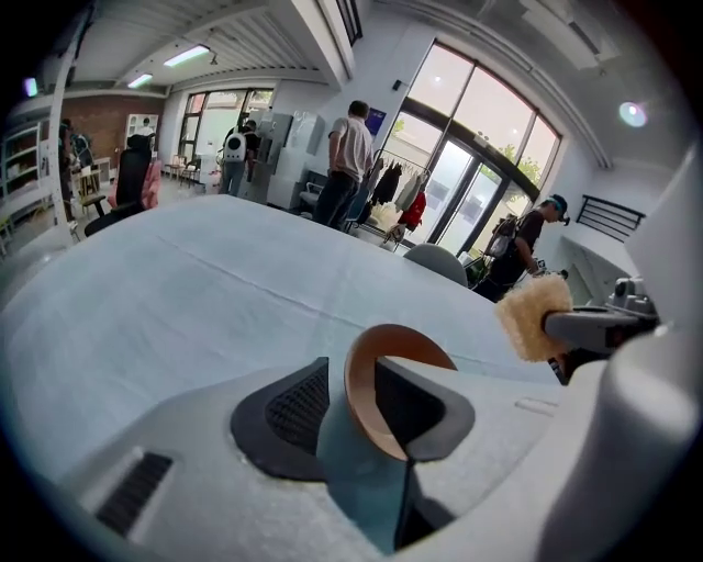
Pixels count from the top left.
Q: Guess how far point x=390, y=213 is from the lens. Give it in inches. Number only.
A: 122.4
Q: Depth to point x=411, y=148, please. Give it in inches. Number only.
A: 98.2
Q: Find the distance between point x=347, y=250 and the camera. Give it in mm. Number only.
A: 389
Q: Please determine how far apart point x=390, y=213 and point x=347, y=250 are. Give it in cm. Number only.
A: 306.0
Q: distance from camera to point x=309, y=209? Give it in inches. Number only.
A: 109.7
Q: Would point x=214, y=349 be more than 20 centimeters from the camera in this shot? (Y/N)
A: N.
